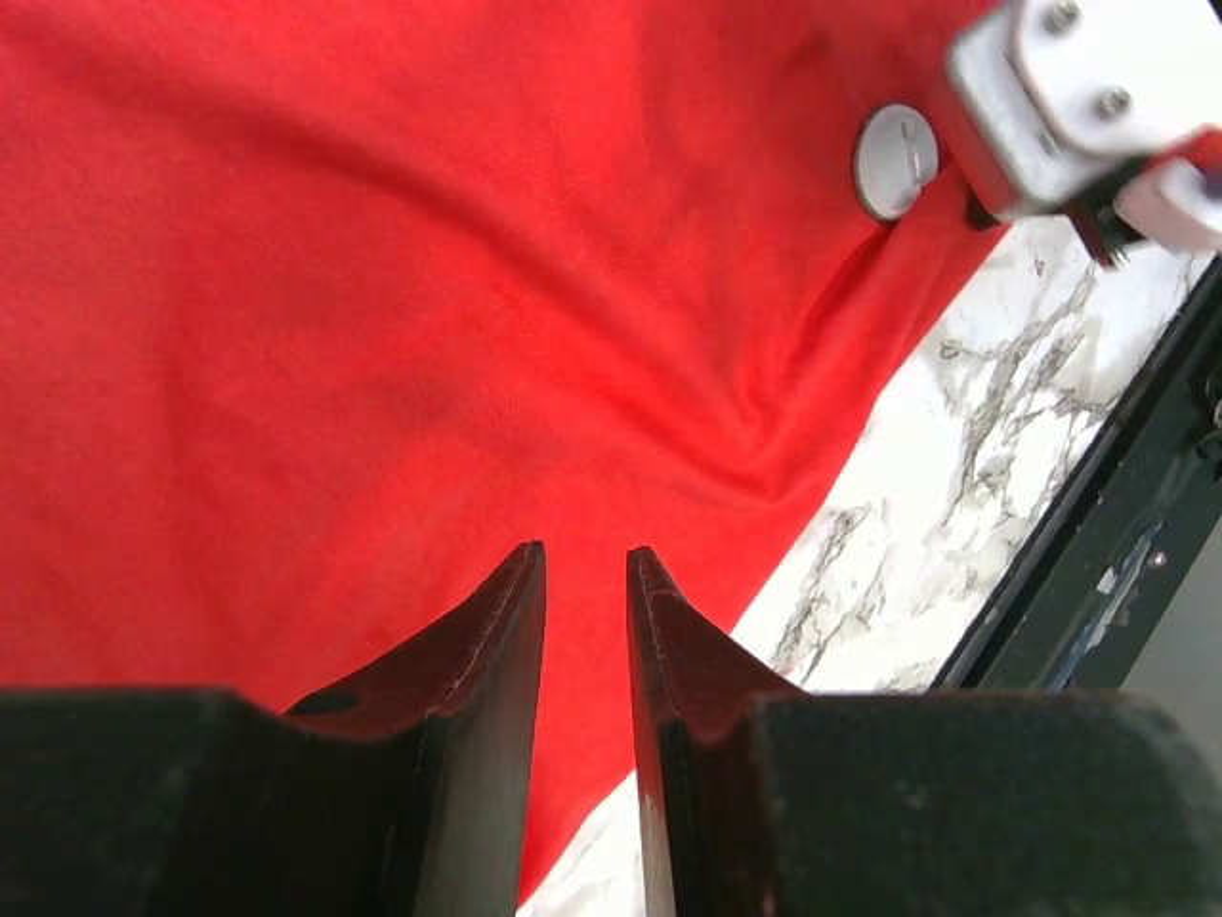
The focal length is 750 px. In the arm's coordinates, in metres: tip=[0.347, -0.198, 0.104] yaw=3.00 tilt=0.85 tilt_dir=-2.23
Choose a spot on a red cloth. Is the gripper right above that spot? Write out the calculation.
Red cloth: at (388, 291)
Spot straight below the gripper: (461, 494)
Offset right in the image ~ -0.020 m
Offset up in the image ~ 0.056 m
Image right, in the arm's axes = (cos(yaw), sin(yaw)) = (cos(3.00), sin(3.00)) = (-0.990, 0.141)
Image up, in the arm's axes = (-sin(yaw), cos(yaw)) = (-0.141, -0.990)
Move = offset right * image right + offset up * image up = -0.020 * (-0.990, 0.141) + 0.056 * (-0.141, -0.990) = (0.012, -0.058) m
New position = tip + move = (0.347, -0.198) + (0.012, -0.058) = (0.359, -0.256) m
Length of the move = sqrt(0.012**2 + (-0.058)**2) = 0.059 m
Lined up (within 0.02 m)? 0.059 >= 0.02, so no
